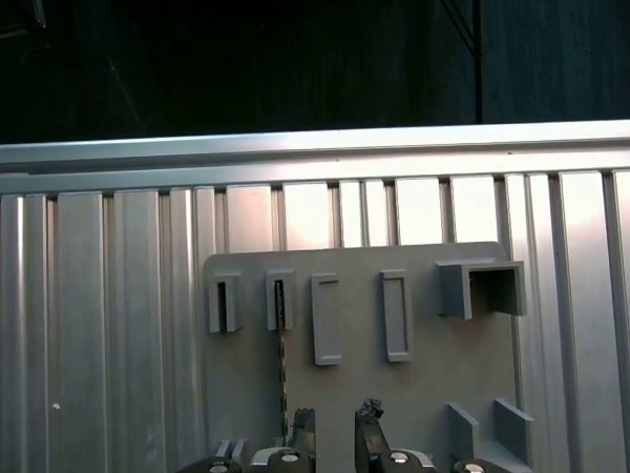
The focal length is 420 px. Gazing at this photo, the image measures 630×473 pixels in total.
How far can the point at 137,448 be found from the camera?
274 millimetres

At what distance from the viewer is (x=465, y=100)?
1.139 m

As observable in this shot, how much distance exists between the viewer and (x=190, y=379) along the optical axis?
0.278 meters

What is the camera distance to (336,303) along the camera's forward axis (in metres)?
0.273

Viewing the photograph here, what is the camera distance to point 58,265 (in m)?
0.281

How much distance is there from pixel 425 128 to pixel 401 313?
13.2 cm

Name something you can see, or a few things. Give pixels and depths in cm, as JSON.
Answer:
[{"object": "grey fixture", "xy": [422, 388], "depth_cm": 27.9}]

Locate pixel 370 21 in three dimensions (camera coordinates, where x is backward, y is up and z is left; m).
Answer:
(-1.151, 0.587, -0.150)

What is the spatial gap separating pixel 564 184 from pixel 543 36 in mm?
1117

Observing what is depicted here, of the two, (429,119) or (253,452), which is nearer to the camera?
(253,452)

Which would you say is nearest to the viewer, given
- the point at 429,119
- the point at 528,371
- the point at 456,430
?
the point at 456,430

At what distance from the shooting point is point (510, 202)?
0.298 m

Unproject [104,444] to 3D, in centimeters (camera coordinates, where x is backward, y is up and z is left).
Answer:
(-27.3, -14.1, 14.3)

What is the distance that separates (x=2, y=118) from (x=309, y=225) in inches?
46.66

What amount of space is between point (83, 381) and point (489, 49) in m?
1.251

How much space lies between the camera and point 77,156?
28.7cm

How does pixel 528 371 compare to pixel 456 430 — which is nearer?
pixel 456 430

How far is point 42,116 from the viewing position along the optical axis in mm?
1088
